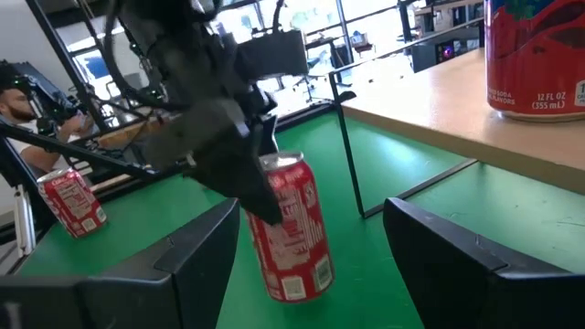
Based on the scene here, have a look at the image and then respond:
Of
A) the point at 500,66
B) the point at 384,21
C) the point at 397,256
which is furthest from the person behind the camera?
the point at 384,21

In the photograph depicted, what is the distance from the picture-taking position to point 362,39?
3.131 m

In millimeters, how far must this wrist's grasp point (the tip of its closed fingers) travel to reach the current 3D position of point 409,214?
32

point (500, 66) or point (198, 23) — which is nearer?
point (500, 66)

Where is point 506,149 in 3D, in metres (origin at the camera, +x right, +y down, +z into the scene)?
(0.107, -0.008, 0.146)

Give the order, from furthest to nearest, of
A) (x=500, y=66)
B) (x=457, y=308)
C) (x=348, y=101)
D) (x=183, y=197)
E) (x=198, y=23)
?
(x=183, y=197), (x=348, y=101), (x=198, y=23), (x=500, y=66), (x=457, y=308)

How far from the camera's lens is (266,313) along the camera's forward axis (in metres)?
0.272

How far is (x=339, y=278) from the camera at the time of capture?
0.289 metres

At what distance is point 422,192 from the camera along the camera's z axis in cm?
37.8

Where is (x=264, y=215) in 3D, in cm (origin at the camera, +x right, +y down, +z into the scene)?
(-2.0, 3.7, 22.1)

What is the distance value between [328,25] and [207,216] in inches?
138.38

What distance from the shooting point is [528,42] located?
0.150m

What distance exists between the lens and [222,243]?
3.35 inches

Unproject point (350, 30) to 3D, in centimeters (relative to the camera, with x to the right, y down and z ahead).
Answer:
(62.8, -142.6, 313.4)

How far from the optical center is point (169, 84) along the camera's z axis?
0.216 metres

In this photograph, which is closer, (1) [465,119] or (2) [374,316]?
(1) [465,119]

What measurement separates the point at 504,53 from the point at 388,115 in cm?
8.8

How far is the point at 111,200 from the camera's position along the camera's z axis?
761mm

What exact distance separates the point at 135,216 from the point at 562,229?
2.229 feet

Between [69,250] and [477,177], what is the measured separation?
2.298 feet

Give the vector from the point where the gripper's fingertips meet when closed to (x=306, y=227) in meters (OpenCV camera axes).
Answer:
(0.002, 0.031, 0.128)

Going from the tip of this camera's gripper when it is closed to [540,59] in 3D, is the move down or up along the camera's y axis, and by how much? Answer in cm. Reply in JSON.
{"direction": "up", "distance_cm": 7.2}

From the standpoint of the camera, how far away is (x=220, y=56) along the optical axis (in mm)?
216

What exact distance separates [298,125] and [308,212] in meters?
0.603

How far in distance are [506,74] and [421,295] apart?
0.144m

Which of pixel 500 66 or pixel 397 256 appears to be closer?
pixel 397 256

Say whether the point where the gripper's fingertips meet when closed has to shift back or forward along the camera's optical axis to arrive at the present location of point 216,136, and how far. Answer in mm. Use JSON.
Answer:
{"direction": "forward", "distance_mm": 52}
